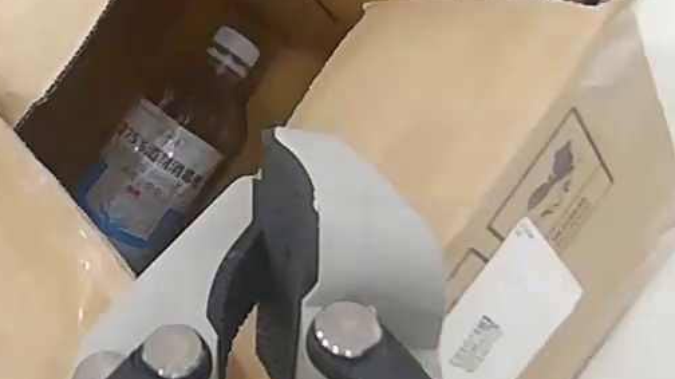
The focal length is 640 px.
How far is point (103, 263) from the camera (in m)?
0.19
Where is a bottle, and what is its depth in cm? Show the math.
Position in the image: (169, 145)
Endpoints: (131, 108), (214, 171)
Size in pixels = √((214 − 131)² + (171 − 108)²) = 104 px
Actual size ≈ 6.0 cm
Distance = focal length × actual size / size in pixels = 640 × 6.0 / 104 = 36.9 cm
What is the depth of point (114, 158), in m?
0.36
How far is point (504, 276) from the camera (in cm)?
17.3
